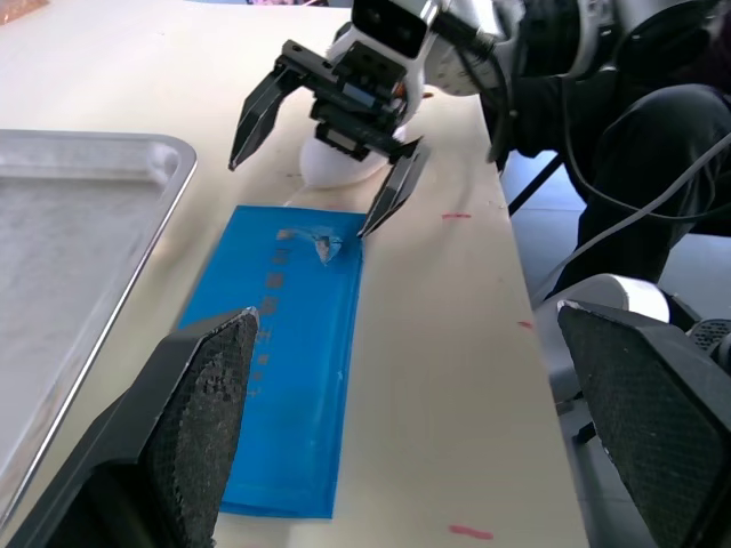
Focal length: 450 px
Prompt: How much further away from here is the surface at 276,264 than the pack at 286,365 (meters)?
Response: 0.044m

Prompt: Need depth of the surface at 528,373 from the camera. I need it in meters.
Response: 0.217m

Prompt: What distance is there between the pack at 286,365 and the surface at 641,513 (meters)?
Response: 0.155m

Prompt: distance from camera to the surface at 289,301 (meters)?
Response: 0.232m

Prompt: which one closer to camera, the surface at 641,513 or the surface at 338,50?
Response: the surface at 641,513

Prompt: Depth reading at the surface at 369,87 (meters)?
Response: 0.262m

Prompt: What's the distance to the surface at 27,327 from the camera position (meters)?
Response: 0.233m

